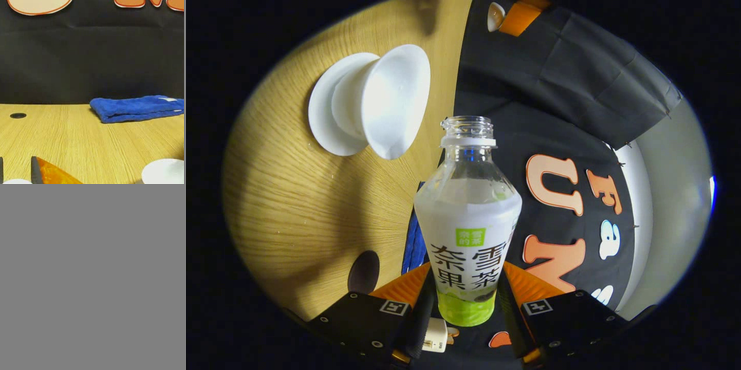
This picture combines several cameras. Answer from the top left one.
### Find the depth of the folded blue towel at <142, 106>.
645 mm

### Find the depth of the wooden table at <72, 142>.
453 mm

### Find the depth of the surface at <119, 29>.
687 mm

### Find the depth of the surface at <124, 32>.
690 mm

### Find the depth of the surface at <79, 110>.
726 mm

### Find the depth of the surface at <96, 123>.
593 mm

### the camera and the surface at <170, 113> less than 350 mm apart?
no

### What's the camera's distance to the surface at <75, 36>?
693 mm

